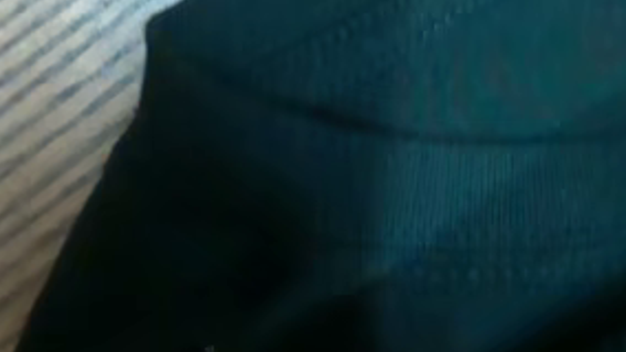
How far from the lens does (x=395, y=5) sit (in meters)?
0.12

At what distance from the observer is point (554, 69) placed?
0.13 meters

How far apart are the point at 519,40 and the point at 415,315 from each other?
52 millimetres

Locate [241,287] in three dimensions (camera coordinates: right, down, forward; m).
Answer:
(-0.012, 0.019, 0.125)

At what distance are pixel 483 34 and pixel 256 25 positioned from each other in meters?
0.04

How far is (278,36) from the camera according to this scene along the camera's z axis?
123mm

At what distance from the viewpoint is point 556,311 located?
130 millimetres

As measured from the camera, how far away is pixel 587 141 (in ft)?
0.43

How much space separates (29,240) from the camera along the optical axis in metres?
0.13

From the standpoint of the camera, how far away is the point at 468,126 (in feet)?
0.41

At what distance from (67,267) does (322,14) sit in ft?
0.20

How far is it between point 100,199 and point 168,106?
20 mm

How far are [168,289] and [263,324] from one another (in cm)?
1.7

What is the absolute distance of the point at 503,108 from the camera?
0.416 ft

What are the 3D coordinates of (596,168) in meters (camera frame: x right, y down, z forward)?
(0.052, -0.002, 0.130)

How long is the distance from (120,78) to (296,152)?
0.03 meters

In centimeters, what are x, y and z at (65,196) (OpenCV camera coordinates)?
(-4.4, 0.4, 12.7)

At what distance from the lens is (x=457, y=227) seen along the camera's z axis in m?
0.13
